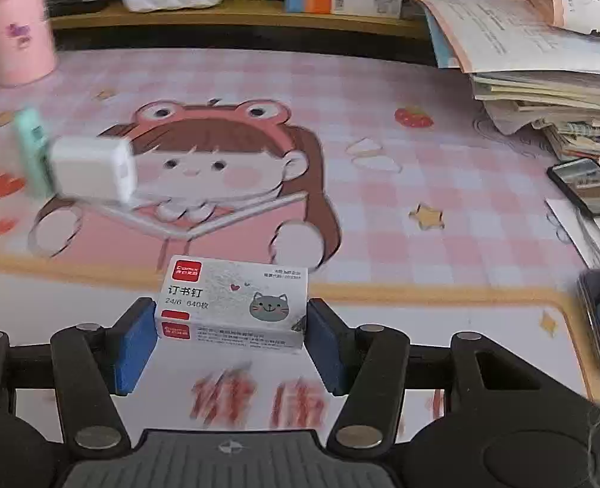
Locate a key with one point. No key in this image
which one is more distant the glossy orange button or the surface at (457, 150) Can't see any glossy orange button
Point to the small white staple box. (235, 304)
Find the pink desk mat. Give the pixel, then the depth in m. (422, 187), 0.32 m
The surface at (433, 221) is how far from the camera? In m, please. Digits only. 0.30
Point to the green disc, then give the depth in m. Green disc not visible
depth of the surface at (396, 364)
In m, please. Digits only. 0.08
